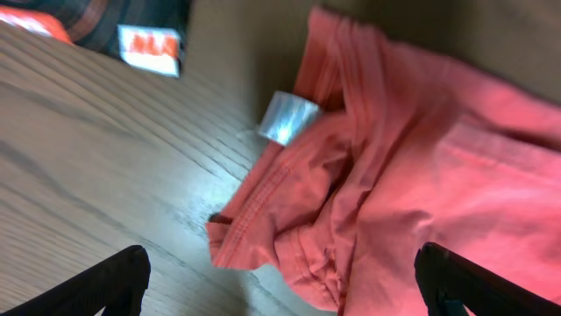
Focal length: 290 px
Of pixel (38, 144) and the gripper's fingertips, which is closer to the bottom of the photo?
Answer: The gripper's fingertips
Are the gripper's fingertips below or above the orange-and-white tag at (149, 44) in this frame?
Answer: Below
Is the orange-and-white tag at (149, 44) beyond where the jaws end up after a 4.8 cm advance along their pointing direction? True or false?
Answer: True
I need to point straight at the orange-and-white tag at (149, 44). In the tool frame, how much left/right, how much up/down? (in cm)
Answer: 7.9 cm left, then 5.9 cm up
